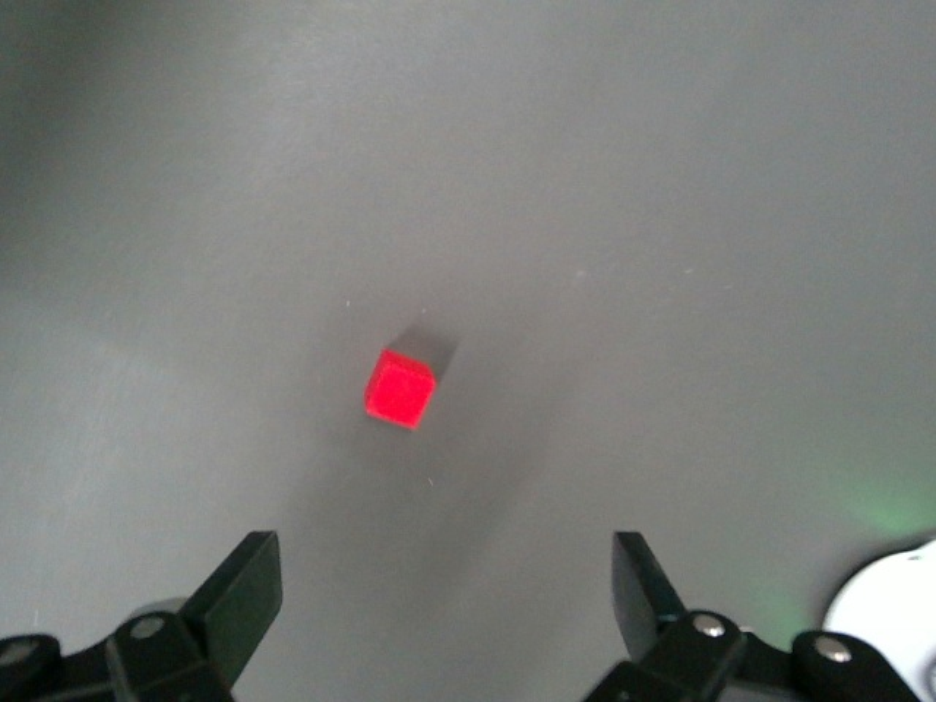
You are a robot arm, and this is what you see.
Question: How broad is the red cube? Use a full sentence.
Answer: The physical width of the red cube comes out to 41 mm.

